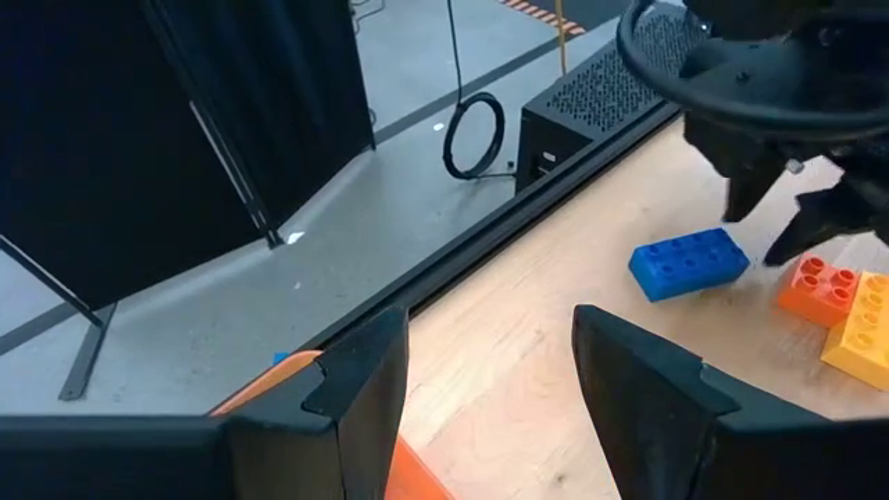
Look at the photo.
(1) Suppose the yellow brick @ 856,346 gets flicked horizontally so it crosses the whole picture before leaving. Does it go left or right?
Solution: left
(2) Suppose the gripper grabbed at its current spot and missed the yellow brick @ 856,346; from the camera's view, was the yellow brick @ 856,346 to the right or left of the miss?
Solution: right
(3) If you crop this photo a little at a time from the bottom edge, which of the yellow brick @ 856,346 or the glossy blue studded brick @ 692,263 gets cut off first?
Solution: the yellow brick
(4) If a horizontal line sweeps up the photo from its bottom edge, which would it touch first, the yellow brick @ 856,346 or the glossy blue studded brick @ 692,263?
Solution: the yellow brick
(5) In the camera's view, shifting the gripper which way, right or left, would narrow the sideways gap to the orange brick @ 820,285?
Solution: right
